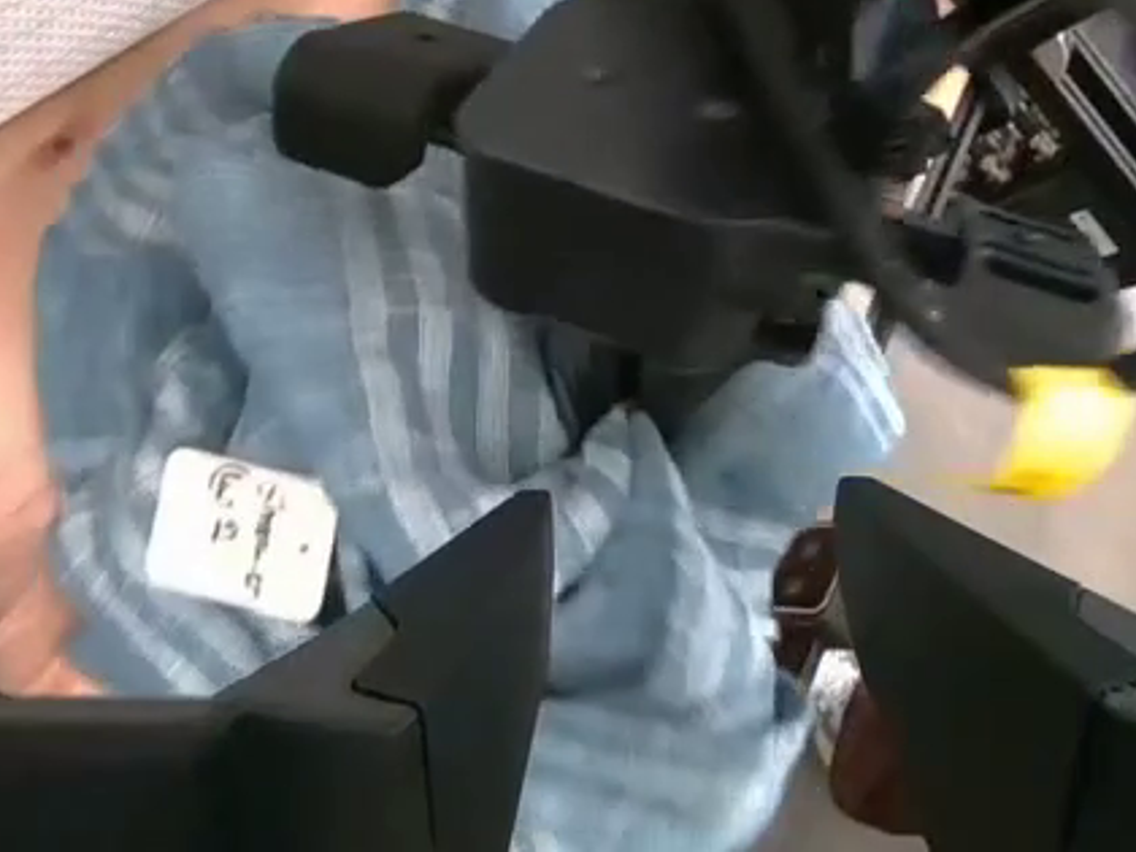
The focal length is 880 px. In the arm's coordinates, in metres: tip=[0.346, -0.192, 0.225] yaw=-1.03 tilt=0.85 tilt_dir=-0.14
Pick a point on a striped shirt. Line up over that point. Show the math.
Striped shirt: at (277, 366)
Spot straight below the gripper: (239, 583)
Gap right in the picture ≈ -0.020 m (measured in the arm's xy plane; from this camera angle, the point appears right of the landing spot)
Gap up in the picture ≈ 0.049 m
Picture right, in the arm's axes = (cos(yaw), sin(yaw)) = (cos(-1.03), sin(-1.03)) = (0.515, -0.857)
Picture up, in the arm's axes = (-sin(yaw), cos(yaw)) = (0.857, 0.515)
Move = gap right × picture right + gap up × picture up = -0.020 × (0.515, -0.857) + 0.049 × (0.857, 0.515) = (0.032, 0.042) m
Goal = tip + move = (0.346, -0.192) + (0.032, 0.042) = (0.378, -0.150) m
Length of the move = √(0.032² + 0.042²) = 0.053 m
Lined up before the move (within 0.02 m)? 0.053 ≥ 0.02, so no
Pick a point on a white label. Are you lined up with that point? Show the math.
White label: at (247, 536)
Spot straight below the gripper: (239, 583)
Gap right in the picture ≈ -0.017 m
Gap up in the picture ≈ 0.009 m
Picture right, in the arm's axes = (cos(yaw), sin(yaw)) = (cos(-1.03), sin(-1.03)) = (0.515, -0.857)
Picture up, in the arm's axes = (-sin(yaw), cos(yaw)) = (0.857, 0.515)
Move = gap right × picture right + gap up × picture up = -0.017 × (0.515, -0.857) + 0.009 × (0.857, 0.515) = (-0.001, 0.019) m
Goal = tip + move = (0.346, -0.192) + (-0.001, 0.019) = (0.345, -0.173) m
Length of the move = √((-0.001)² + 0.019²) = 0.019 m
Lined up (within 0.02 m)? 0.019 < 0.02, so yes
